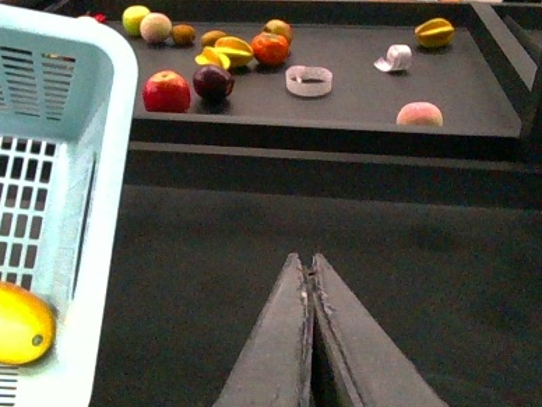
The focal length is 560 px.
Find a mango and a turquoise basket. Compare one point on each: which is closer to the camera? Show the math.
Mango: pixel (9, 323), depth ~ 43.1 cm
Turquoise basket: pixel (101, 220), depth ~ 37.3 cm
Depths: 37.3 < 43.1
Closer: turquoise basket
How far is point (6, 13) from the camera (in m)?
0.383
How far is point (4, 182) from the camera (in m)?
0.539
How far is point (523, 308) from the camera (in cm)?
65.6
